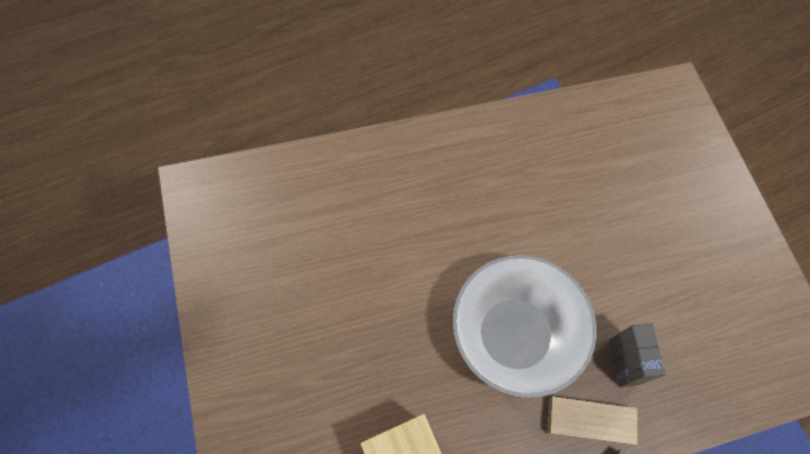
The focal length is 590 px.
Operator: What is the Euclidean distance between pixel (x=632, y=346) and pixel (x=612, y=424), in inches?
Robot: Around 2.5 inches
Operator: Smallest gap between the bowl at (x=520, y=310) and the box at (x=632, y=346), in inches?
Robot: Around 0.9 inches
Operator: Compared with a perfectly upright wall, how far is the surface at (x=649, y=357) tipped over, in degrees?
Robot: Around 89 degrees
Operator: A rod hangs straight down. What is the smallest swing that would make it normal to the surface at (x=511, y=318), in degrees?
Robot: Around 0 degrees
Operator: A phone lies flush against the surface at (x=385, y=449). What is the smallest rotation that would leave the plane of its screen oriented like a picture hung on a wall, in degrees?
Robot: Around 90 degrees
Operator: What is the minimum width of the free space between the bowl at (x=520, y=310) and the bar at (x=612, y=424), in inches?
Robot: Around 0.5 inches
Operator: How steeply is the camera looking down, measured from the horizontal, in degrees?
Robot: Around 66 degrees
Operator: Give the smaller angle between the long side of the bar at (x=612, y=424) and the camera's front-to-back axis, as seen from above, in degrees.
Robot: Around 85 degrees
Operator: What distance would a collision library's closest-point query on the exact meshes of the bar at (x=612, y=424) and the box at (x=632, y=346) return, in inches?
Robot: Around 0.6 inches
